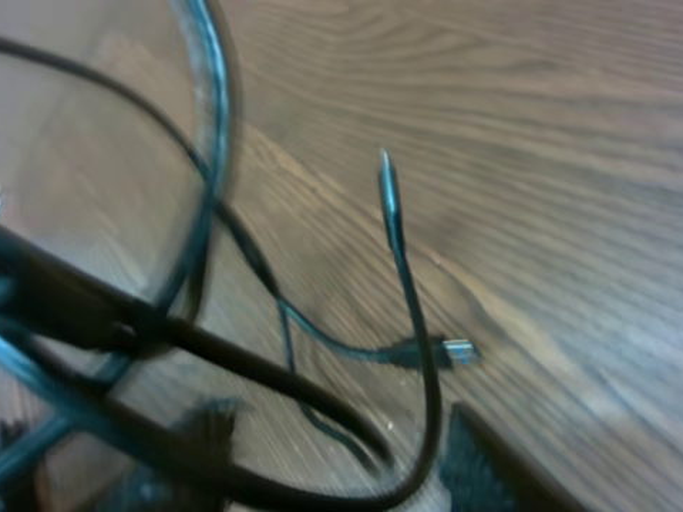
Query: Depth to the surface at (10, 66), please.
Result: Approx. 64.3 centimeters
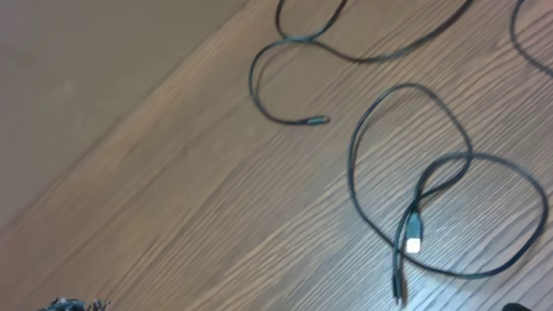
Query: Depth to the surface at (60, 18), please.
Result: Approx. 59.3 centimeters
